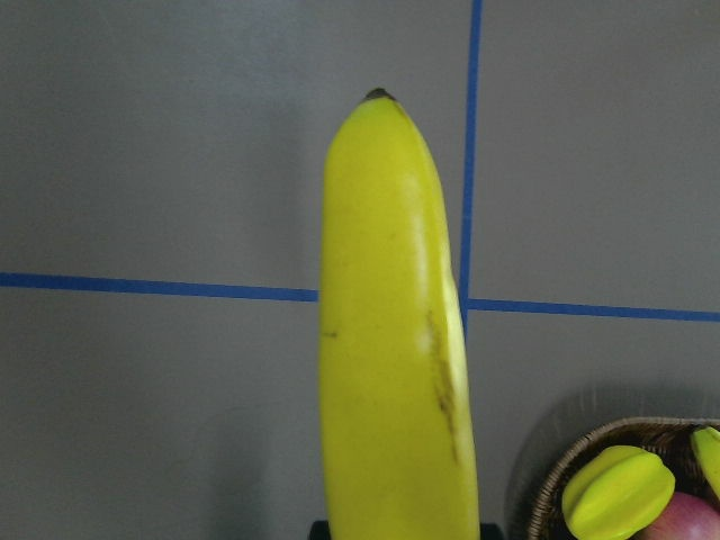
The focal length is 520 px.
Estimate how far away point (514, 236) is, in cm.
49.1
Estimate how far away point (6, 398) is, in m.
0.377
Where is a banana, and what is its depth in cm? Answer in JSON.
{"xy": [398, 447], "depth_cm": 11.9}
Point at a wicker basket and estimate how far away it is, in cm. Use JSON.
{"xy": [660, 435], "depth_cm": 50.2}
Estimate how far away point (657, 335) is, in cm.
53.5
